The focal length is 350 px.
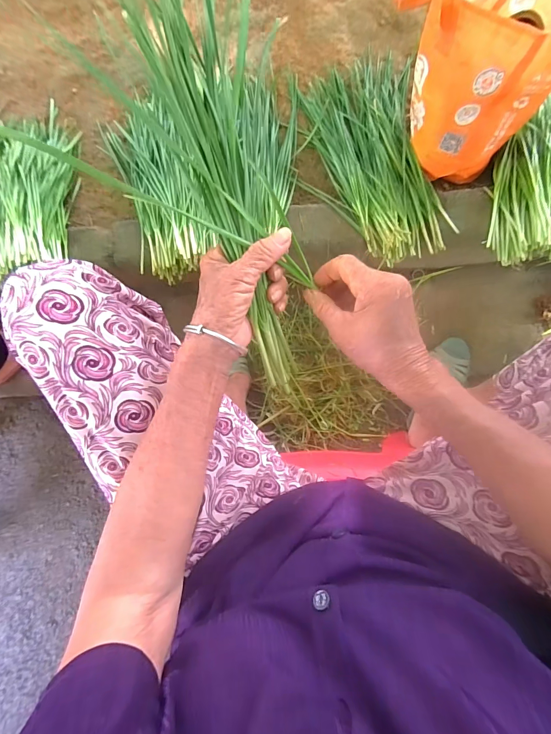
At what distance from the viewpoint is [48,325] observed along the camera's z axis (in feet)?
0.954

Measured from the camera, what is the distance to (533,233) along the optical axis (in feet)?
1.886

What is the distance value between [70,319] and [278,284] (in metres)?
0.182

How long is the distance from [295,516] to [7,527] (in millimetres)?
847

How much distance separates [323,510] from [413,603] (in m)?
0.105

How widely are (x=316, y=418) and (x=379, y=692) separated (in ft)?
1.813

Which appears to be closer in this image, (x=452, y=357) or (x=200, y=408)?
(x=200, y=408)

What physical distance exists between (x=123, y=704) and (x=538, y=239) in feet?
2.487

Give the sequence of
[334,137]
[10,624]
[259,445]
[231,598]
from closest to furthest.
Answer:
[231,598], [259,445], [334,137], [10,624]

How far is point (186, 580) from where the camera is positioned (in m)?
0.324

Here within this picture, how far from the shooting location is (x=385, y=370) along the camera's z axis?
0.916ft

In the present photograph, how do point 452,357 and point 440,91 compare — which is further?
point 452,357

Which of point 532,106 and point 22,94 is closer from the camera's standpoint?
point 532,106

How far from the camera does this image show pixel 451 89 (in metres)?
0.505

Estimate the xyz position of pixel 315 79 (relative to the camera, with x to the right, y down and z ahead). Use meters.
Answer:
(0.083, -0.599, 0.721)

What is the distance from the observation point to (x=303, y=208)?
67.0 centimetres

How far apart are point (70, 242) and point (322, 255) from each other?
1.701 ft

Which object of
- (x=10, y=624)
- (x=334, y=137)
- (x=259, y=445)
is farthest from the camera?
(x=10, y=624)

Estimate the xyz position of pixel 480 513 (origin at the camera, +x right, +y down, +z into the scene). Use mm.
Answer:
(184, 131, 310)

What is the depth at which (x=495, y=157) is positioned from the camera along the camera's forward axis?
0.630 metres

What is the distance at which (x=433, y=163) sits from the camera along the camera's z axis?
0.613 metres

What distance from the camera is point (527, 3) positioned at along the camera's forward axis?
20.94 inches

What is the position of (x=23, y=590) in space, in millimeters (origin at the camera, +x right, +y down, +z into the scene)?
(-572, 506, 787)
